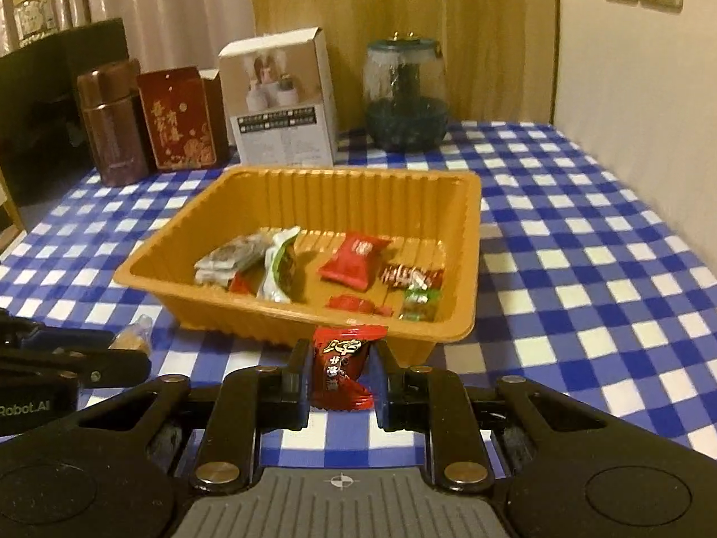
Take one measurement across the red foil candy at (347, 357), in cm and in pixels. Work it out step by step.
Actual size ~ 2.8 cm
Edge pixels: (346, 411), (349, 328)
Size in the image = sqrt((349 - 346)**2 + (411 - 328)**2) = 83 px
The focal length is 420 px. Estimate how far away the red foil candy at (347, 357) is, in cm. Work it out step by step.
Distance from the camera = focal length * actual size / size in the image = 420 * 2.8 / 83 = 14.2 cm
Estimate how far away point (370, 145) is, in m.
0.64
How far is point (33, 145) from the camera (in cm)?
77.6
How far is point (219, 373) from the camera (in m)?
0.30
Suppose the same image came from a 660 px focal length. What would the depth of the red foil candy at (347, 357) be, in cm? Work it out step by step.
Distance from the camera = focal length * actual size / size in the image = 660 * 2.8 / 83 = 22.3 cm
